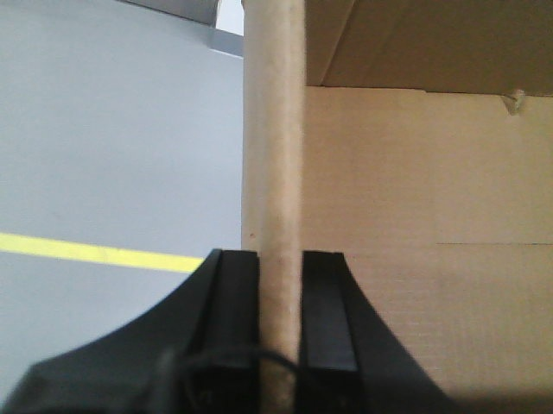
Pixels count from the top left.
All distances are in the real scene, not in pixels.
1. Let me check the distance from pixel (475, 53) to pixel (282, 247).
0.255 metres or so.
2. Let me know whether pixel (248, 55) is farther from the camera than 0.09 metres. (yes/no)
yes
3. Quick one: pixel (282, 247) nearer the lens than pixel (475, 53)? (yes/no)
yes
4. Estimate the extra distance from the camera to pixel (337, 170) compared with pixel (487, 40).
by 0.056 metres
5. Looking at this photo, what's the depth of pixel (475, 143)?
That's 0.344 metres.
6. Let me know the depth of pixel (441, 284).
It's 0.310 metres away.
